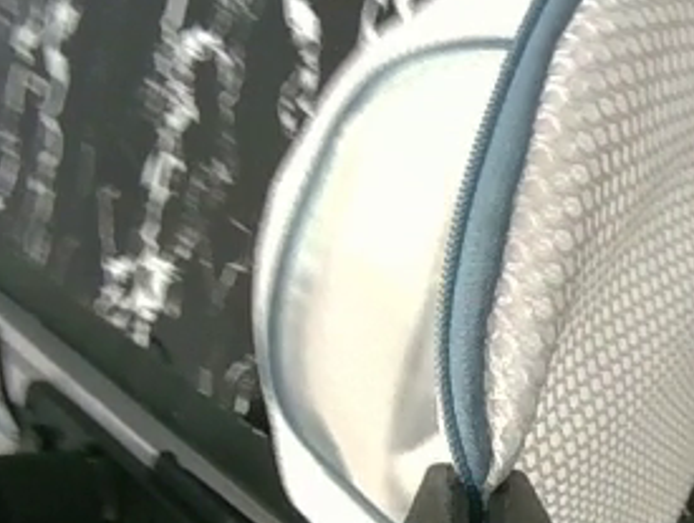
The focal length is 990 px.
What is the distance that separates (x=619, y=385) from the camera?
6.16 inches

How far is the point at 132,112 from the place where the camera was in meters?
0.55

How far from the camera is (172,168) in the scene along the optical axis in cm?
51.2

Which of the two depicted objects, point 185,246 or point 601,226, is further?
point 185,246

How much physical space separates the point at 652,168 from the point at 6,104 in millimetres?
569

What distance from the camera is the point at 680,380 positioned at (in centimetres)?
17.3

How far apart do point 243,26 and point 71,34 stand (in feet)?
0.54

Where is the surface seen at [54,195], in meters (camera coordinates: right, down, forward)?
(-0.165, -0.036, 0.601)

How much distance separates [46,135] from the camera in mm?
615

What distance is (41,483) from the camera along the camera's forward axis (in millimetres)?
479

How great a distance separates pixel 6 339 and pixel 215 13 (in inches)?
10.18

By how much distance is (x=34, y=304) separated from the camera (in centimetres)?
61.1

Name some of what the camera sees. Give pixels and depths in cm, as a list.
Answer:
- laundry bag (624, 253): 15.2 cm

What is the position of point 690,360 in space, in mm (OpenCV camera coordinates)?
(63, 18, 176)

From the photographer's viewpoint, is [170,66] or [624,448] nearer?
[624,448]

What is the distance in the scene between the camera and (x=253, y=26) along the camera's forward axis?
47.0cm

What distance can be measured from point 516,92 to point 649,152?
27 millimetres
